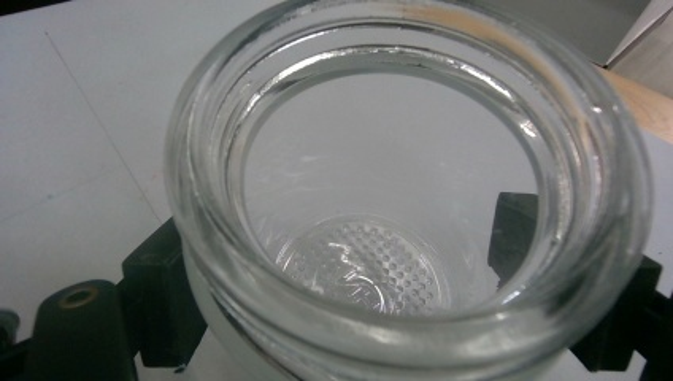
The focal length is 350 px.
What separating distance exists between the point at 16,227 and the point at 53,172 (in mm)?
39

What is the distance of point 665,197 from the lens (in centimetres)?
22.0

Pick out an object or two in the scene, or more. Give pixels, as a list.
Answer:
- open-mouthed jar [357, 270]

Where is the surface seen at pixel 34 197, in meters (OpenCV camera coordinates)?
(-0.174, 0.004, 0.198)

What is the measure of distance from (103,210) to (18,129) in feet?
0.340

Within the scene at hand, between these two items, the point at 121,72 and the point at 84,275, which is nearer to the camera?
the point at 84,275

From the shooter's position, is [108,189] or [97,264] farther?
[108,189]

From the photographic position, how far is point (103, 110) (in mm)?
245

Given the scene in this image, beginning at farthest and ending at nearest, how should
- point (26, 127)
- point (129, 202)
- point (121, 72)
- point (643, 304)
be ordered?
point (121, 72)
point (26, 127)
point (129, 202)
point (643, 304)

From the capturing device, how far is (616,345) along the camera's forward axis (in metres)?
0.070

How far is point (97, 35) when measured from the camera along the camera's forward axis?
0.993 feet

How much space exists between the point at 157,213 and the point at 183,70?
0.139m

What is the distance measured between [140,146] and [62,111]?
0.073 meters

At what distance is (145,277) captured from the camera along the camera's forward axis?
0.063 metres

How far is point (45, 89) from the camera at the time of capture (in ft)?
0.840

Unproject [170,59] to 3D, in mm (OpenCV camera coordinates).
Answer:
(-138, -109, 286)

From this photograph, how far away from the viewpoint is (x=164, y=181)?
20.8cm

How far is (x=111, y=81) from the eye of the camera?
26.6cm
